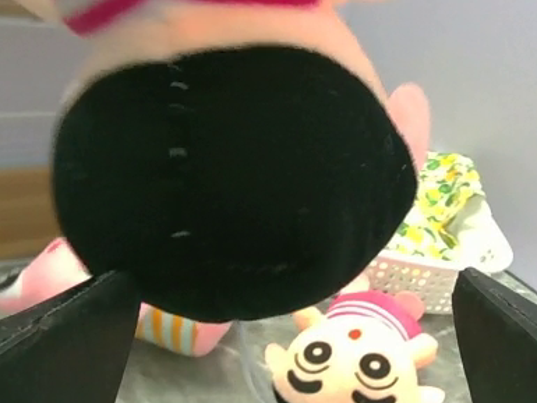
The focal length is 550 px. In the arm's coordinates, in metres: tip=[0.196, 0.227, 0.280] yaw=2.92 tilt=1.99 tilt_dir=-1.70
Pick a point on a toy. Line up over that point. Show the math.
Toy: at (235, 165)
Where the gripper would land: (292, 279)
Error right in the image ≈ -0.019 m
Error up in the image ≈ -0.006 m, after correcting for the viewing angle (in raw pixels, the point is above the landing spot)
Image right, in the arm's axes = (cos(yaw), sin(yaw)) = (cos(2.92), sin(2.92)) = (-0.976, 0.220)
Image up, in the arm's axes = (-sin(yaw), cos(yaw)) = (-0.220, -0.976)
Move = error right × image right + error up × image up = -0.019 × (-0.976, 0.220) + (-0.006) × (-0.220, -0.976) = (0.020, 0.002) m
New position = tip + move = (0.196, 0.227) + (0.020, 0.002) = (0.216, 0.229) m
Length of the move = √(0.020² + 0.002²) = 0.02010 m
Lined up already (within 0.02 m)? 0.02010 ≥ 0.02, so no
